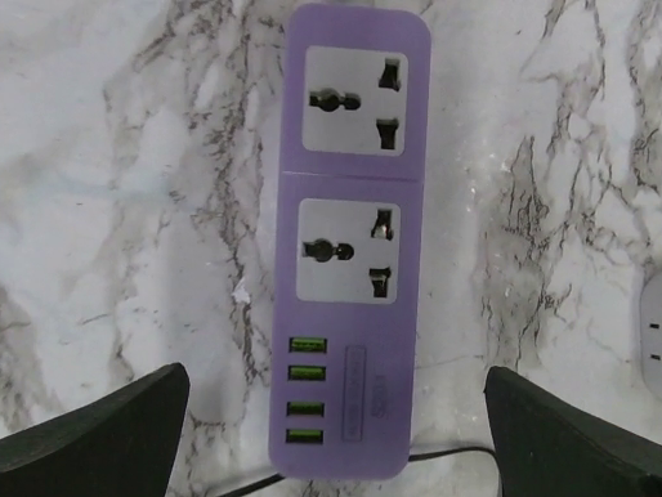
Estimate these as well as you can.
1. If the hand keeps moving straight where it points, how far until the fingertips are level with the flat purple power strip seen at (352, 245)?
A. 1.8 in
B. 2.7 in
A
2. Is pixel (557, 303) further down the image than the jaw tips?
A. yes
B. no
B
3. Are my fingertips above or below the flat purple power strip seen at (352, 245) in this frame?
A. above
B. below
B
